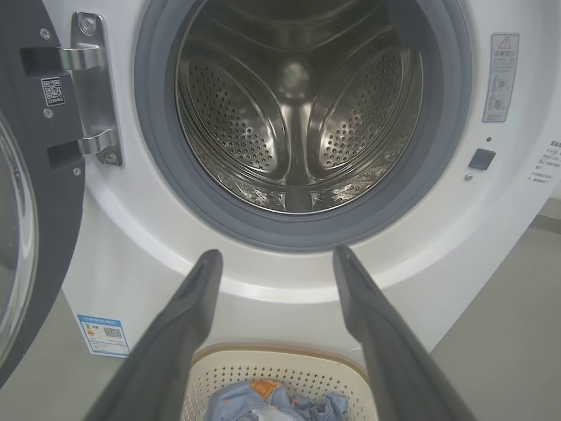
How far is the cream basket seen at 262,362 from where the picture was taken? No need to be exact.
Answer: Around 44 cm.
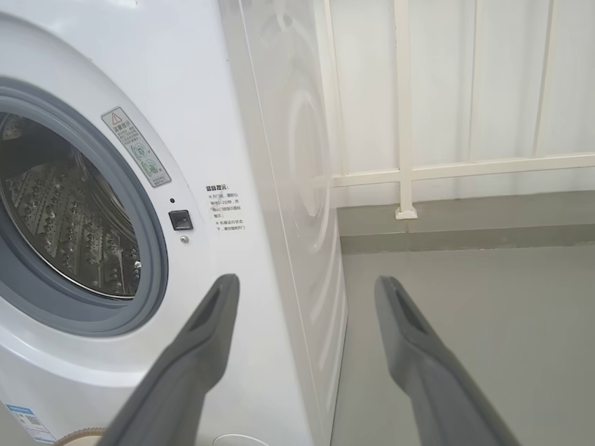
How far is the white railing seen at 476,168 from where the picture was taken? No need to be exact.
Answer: Around 103 cm.
